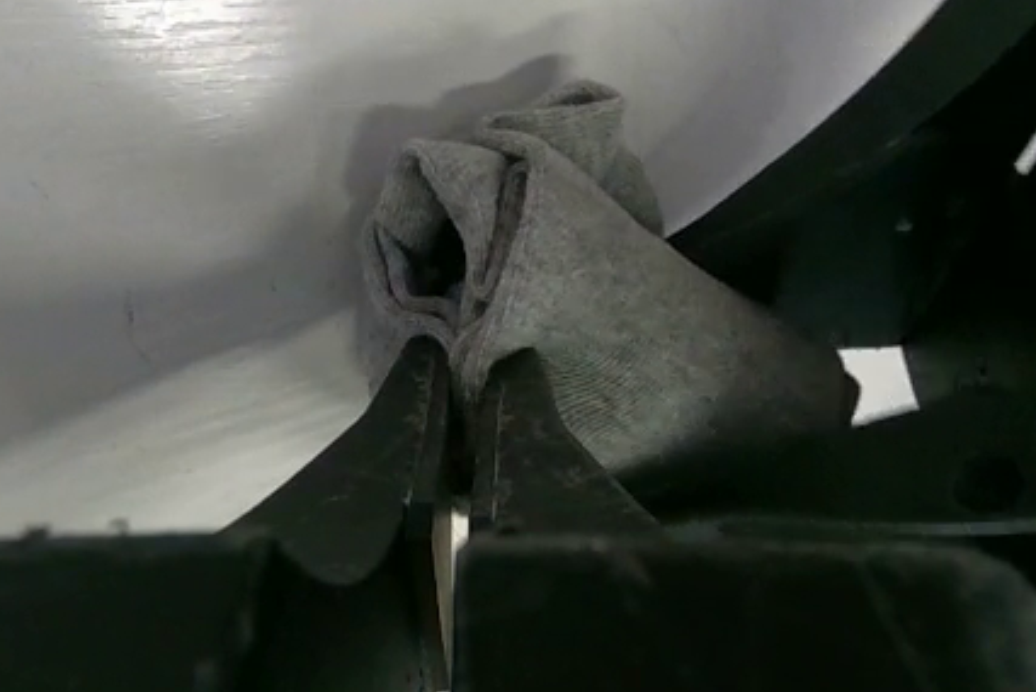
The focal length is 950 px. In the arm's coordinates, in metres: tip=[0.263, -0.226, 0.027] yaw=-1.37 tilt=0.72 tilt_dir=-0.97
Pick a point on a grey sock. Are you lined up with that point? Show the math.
Grey sock: pixel (576, 287)
Going straight down, the gripper lands at: (392, 287)
Gap right in the image ≈ 0.009 m
Gap up in the image ≈ 0.016 m
Image right, in the arm's axes = (cos(yaw), sin(yaw)) = (cos(-1.37), sin(-1.37)) = (0.199, -0.980)
Image up, in the arm's axes = (-sin(yaw), cos(yaw)) = (0.980, 0.199)
Move = gap right * image right + gap up * image up = 0.009 * (0.199, -0.980) + 0.016 * (0.980, 0.199) = (0.017, -0.006) m
Target = tip + move = (0.263, -0.226) + (0.017, -0.006) = (0.280, -0.232) m
Distance to move = sqrt(0.017^2 + (-0.006)^2) = 0.018 m
Lined up (within 0.02 m)? 0.018 < 0.02, so yes
